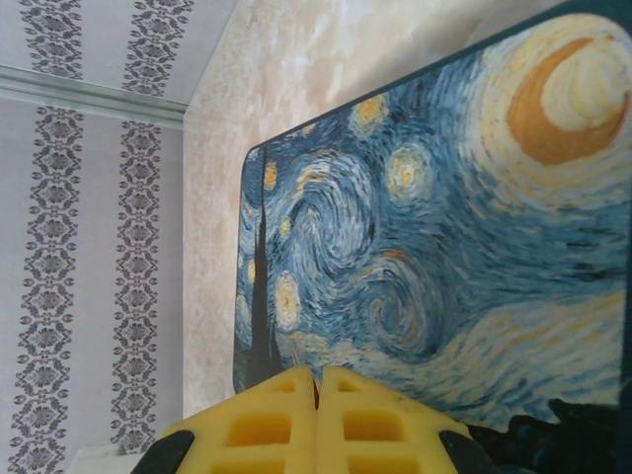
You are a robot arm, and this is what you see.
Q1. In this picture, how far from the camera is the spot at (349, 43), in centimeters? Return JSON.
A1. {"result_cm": 25.5}

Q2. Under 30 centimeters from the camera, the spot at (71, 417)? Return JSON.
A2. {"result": false}

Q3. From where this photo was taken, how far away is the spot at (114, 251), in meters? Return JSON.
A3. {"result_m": 0.689}

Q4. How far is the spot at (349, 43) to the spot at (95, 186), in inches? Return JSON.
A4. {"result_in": 23.9}

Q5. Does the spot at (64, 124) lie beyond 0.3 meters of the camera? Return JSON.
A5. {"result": true}

